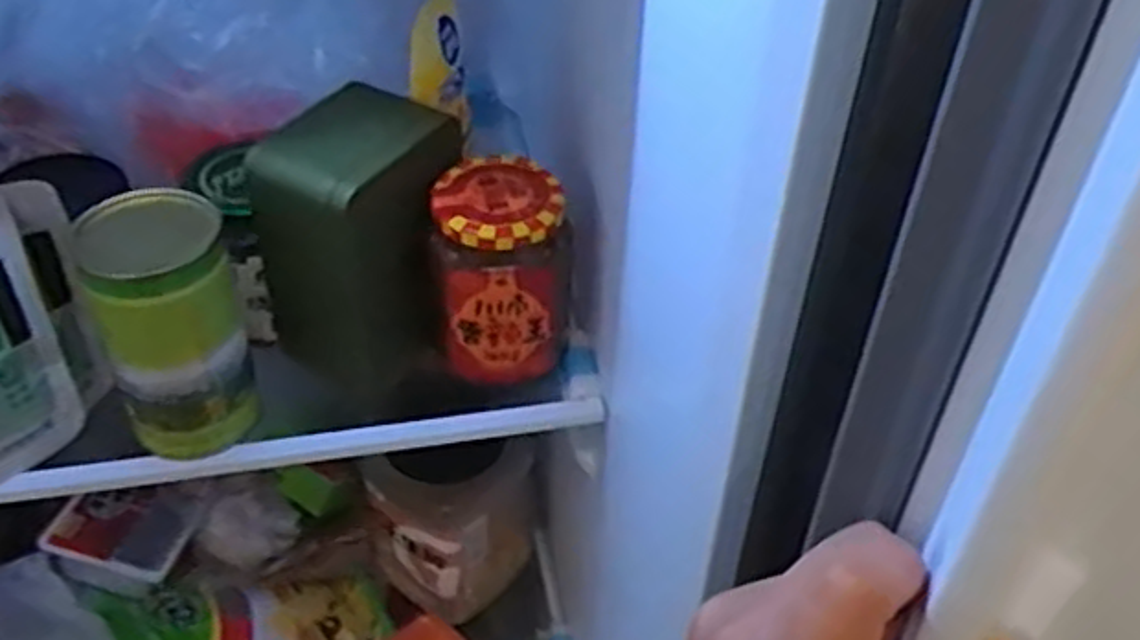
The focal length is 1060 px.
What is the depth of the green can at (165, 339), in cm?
51.5
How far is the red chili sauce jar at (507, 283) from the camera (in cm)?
54.9
